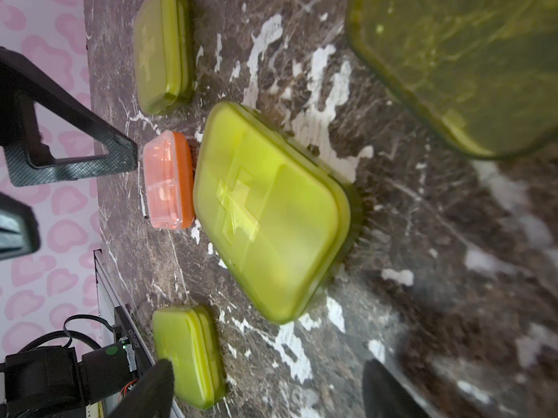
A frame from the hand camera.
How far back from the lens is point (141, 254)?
32.8 centimetres
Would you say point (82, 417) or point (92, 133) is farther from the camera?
Point (82, 417)
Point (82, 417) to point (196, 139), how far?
35.9 centimetres
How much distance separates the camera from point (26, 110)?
13.6 centimetres
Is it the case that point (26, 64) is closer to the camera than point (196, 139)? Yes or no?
Yes
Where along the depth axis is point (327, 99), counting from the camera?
11.4 centimetres
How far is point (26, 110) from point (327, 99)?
15.5 centimetres
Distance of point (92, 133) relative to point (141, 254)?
22.6 centimetres
